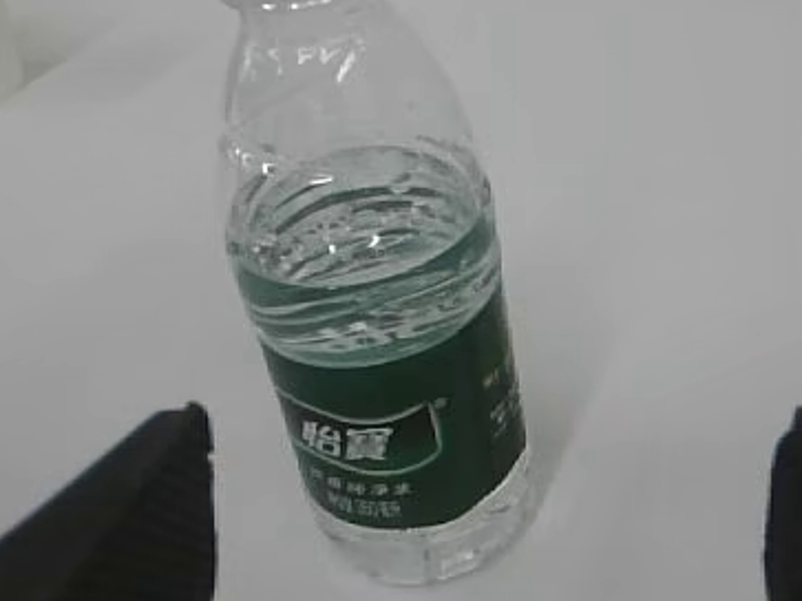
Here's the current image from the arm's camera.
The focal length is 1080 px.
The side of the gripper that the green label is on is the left.
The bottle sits 4.1 inches from the gripper's fingertips.
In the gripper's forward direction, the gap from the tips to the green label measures 4.0 inches.
